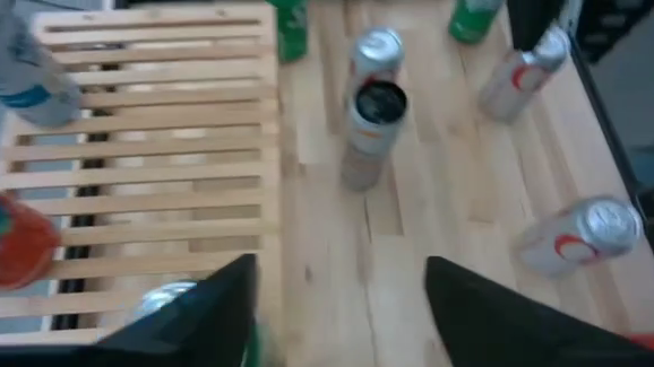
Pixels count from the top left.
camera depth of the black-topped can at pixel (377,112):
36.1 centimeters
vertical error from the gripper axis to the black-topped can at pixel (377,112), wrist view:
up by 2.0 centimeters
range to the red can at pixel (0,236) from gripper tips:
24.3 centimeters
lateral correction for the black-topped can at pixel (377,112):
right
